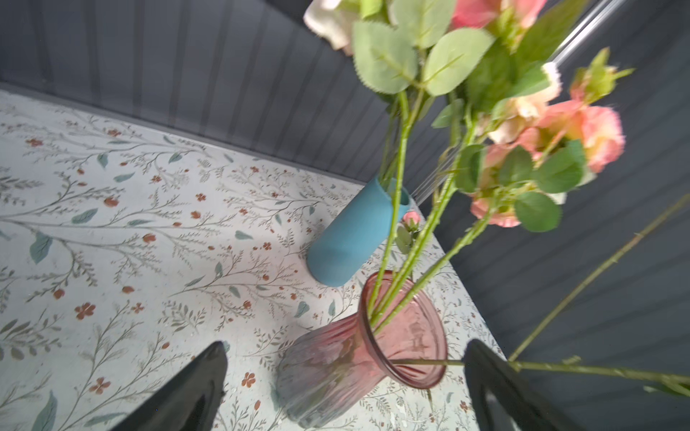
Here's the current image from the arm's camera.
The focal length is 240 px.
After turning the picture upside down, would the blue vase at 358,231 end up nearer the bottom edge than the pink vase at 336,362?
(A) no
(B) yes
B
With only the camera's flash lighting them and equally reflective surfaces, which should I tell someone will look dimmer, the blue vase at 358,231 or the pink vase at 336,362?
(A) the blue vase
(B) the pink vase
A
